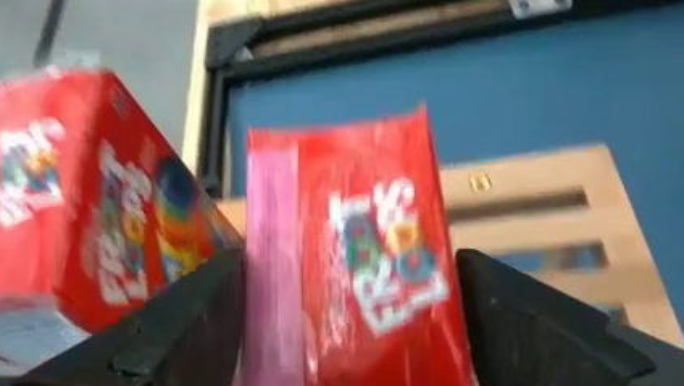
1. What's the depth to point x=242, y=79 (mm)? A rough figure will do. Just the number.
520
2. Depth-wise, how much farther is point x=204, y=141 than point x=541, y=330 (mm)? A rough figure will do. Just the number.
407
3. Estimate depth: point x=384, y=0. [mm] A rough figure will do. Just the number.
518
